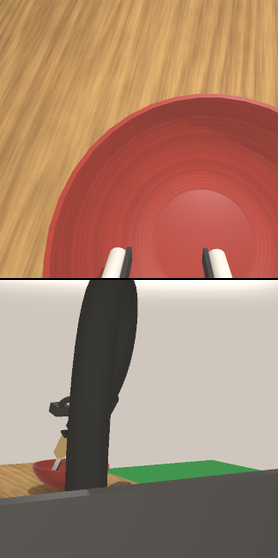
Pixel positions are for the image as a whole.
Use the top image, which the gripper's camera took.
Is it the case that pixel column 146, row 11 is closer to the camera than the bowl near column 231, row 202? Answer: No
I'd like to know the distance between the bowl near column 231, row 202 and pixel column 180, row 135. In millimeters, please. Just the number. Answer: 65
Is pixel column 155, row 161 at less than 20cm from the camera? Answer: Yes
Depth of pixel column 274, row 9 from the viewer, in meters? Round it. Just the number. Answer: 0.24
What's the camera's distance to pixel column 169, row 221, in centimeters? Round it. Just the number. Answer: 15
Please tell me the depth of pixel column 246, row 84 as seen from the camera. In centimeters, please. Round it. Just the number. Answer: 20
